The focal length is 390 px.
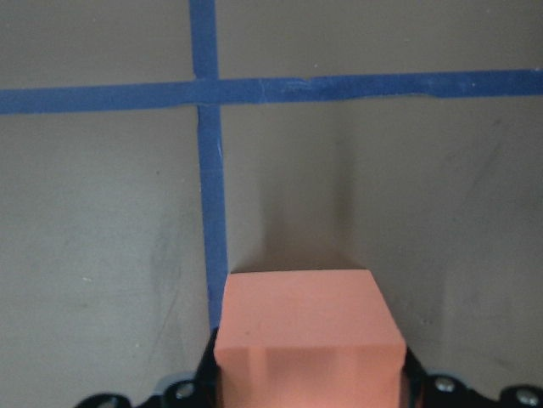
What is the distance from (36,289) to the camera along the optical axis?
182mm

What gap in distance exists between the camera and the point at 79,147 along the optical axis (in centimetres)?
16.7

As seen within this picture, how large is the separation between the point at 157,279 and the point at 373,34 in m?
0.138

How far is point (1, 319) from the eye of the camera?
186 mm

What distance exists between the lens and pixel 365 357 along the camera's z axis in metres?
0.122

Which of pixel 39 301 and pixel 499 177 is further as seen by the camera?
pixel 39 301

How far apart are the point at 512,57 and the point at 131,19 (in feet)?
0.491

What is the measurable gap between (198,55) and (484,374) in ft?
0.625

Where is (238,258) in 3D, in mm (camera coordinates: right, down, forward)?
(-15, 24, 175)

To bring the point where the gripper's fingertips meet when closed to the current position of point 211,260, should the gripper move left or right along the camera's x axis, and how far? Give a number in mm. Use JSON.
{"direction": "left", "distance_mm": 39}

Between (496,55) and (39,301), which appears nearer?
(496,55)

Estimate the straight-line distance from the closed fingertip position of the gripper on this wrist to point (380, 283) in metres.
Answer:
0.045

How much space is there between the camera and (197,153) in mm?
165

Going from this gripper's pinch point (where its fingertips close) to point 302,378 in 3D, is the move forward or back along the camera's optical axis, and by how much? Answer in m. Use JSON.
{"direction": "back", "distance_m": 0.036}

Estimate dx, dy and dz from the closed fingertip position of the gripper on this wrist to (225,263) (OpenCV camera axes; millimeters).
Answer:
(-33, -32, 15)

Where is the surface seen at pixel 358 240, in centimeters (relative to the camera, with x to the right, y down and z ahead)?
(3.7, 1.5, 17.1)

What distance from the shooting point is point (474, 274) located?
17.3 cm

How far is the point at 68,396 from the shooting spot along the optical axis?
19.4 centimetres

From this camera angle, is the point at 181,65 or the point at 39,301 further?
the point at 39,301

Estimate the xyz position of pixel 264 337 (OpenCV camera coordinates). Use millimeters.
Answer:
(-3, 42, 126)

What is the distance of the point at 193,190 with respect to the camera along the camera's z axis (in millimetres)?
169

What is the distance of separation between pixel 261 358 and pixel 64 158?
11.8cm

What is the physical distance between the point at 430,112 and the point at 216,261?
0.109 meters

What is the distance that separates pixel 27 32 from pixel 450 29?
167 mm

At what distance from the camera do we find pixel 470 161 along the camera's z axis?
0.162 meters
